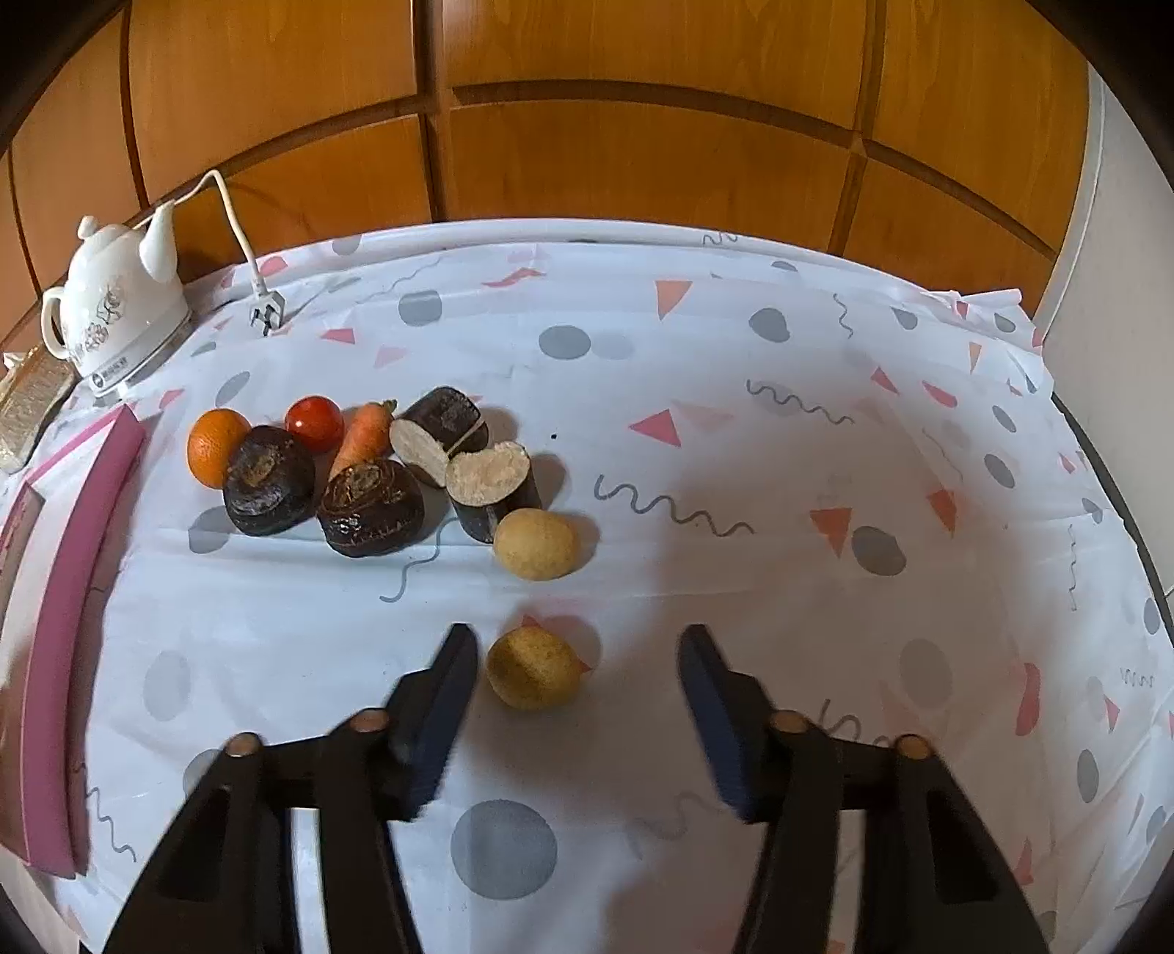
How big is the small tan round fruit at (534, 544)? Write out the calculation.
True size ≈ 2.8 cm
Edges: (493, 544), (578, 544)
Apparent size = 578 - 493 = 85 px
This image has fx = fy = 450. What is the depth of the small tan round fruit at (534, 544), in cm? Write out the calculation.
Distance from the camera = focal length * true size / apparent size = 450 * 2.8 / 85 = 14.8 cm
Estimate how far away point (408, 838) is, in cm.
9.8
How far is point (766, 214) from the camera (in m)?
0.323
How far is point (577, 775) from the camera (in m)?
0.115
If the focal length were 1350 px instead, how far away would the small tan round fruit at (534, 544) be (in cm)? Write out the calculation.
Distance from the camera = focal length * true size / apparent size = 1350 * 2.8 / 85 = 44.5 cm
